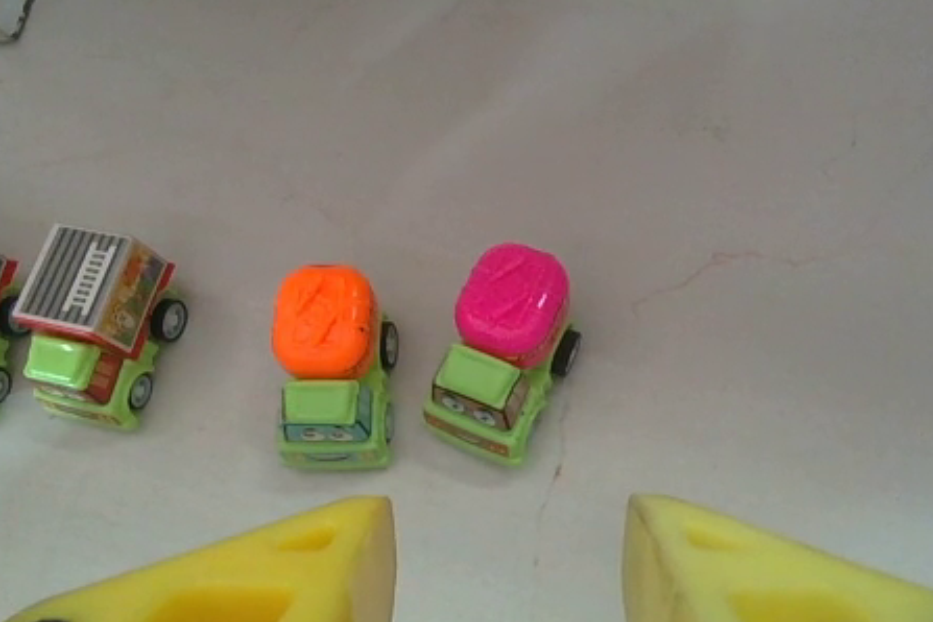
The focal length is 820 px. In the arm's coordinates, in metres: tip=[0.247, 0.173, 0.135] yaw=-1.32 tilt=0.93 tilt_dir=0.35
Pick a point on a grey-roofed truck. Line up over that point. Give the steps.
Grey-roofed truck: at (97, 314)
Going straight down, the gripper lands at: (573, 595)
Gap right in the picture: about -0.121 m
Gap up in the picture: about 0.067 m
Picture right, in the arm's axes = (cos(yaw), sin(yaw)) = (cos(-1.32), sin(-1.32)) = (0.248, -0.969)
Picture up, in the arm's axes = (-sin(yaw), cos(yaw)) = (0.969, 0.248)
Move = gap right * picture right + gap up * picture up = -0.121 * (0.248, -0.969) + 0.067 * (0.969, 0.248) = (0.035, 0.134) m
Target = tip + move = (0.247, 0.173) + (0.035, 0.134) = (0.282, 0.307) m
Length of the move = sqrt(0.035^2 + 0.134^2) = 0.138 m
Already lined up (within 0.02 m)? 0.138 >= 0.02, so no
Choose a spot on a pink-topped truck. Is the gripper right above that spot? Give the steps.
Pink-topped truck: at (506, 349)
Going straight down, the gripper lands at: (573, 595)
Gap right in the picture: about -0.013 m
Gap up in the picture: about 0.054 m
Picture right, in the arm's axes = (cos(yaw), sin(yaw)) = (cos(-1.32), sin(-1.32)) = (0.248, -0.969)
Picture up, in the arm's axes = (-sin(yaw), cos(yaw)) = (0.969, 0.248)
Move = gap right * picture right + gap up * picture up = -0.013 * (0.248, -0.969) + 0.054 * (0.969, 0.248) = (0.049, 0.026) m
Target = tip + move = (0.247, 0.173) + (0.049, 0.026) = (0.296, 0.199) m
Length of the move = sqrt(0.049^2 + 0.026^2) = 0.055 m
Lined up (within 0.02 m)? 0.055 >= 0.02, so no
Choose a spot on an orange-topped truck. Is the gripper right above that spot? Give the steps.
Orange-topped truck: at (330, 370)
Going straight down, the gripper lands at: (573, 595)
Gap right in the picture: about -0.057 m
Gap up in the picture: about 0.051 m
Picture right, in the arm's axes = (cos(yaw), sin(yaw)) = (cos(-1.32), sin(-1.32)) = (0.248, -0.969)
Picture up, in the arm's axes = (-sin(yaw), cos(yaw)) = (0.969, 0.248)
Move = gap right * picture right + gap up * picture up = -0.057 * (0.248, -0.969) + 0.051 * (0.969, 0.248) = (0.035, 0.068) m
Target = tip + move = (0.247, 0.173) + (0.035, 0.068) = (0.282, 0.241) m
Length of the move = sqrt(0.035^2 + 0.068^2) = 0.076 m
Lined up (within 0.02 m)? 0.076 >= 0.02, so no
